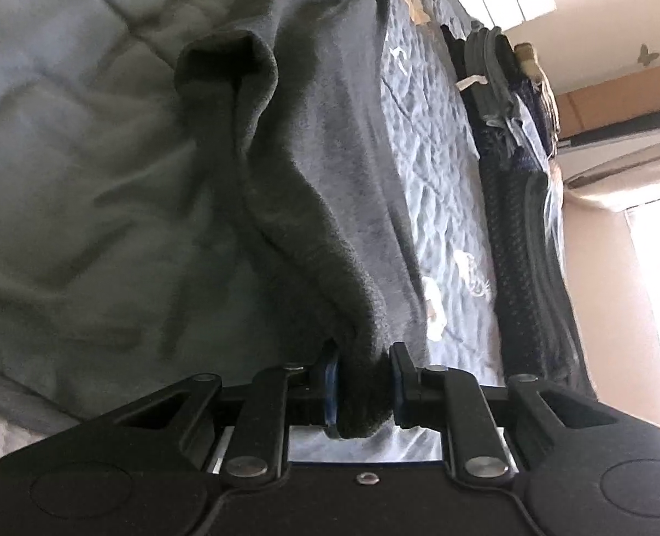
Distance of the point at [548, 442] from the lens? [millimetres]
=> Approximately 63 mm.
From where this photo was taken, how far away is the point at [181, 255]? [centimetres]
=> Approximately 16.4 cm.
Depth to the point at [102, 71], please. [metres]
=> It's roughly 0.143 m from the lens.
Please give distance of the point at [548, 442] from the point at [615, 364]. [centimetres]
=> Roughly 163.9 cm.
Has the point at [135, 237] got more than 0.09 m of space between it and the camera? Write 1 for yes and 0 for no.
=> 1
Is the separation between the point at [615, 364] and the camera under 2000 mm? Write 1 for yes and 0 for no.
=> 1
